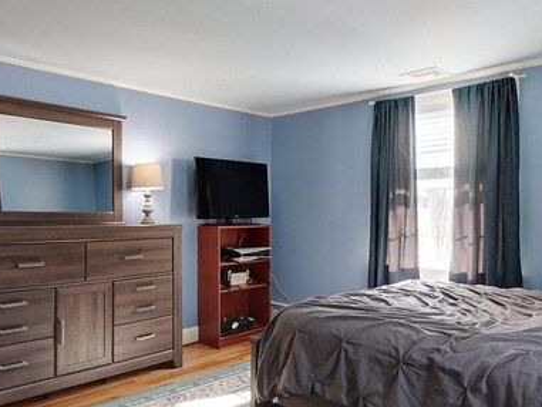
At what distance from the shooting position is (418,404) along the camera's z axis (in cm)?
184

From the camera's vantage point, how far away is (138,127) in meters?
3.92

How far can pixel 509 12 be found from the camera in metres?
2.58

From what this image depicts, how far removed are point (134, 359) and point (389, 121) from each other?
291cm

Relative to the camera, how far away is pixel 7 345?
8.75 ft

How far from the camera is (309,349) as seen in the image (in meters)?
2.26

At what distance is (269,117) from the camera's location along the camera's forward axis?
5.13 m

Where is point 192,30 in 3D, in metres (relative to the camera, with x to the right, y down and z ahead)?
(-0.47, -1.04, 2.73)

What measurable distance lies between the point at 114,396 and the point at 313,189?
2.73 meters

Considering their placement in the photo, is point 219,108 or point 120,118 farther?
point 219,108

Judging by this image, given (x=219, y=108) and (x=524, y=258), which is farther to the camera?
(x=219, y=108)

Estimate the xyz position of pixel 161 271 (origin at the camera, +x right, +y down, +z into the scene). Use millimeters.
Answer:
(-852, 524, 3473)

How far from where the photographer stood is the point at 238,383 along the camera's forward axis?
3197 millimetres

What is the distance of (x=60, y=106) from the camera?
3.37 m

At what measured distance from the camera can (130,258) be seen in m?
3.27

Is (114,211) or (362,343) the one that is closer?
(362,343)

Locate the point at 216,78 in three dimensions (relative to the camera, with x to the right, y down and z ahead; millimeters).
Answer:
(-450, -1021, 3736)

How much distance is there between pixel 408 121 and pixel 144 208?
2.40 m

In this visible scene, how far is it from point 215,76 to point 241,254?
64.1 inches

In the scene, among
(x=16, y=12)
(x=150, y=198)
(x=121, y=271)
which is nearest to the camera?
(x=16, y=12)

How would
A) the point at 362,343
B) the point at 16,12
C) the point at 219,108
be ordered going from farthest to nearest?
the point at 219,108
the point at 16,12
the point at 362,343

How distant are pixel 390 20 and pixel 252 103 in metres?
2.12

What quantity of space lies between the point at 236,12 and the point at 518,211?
8.08 feet
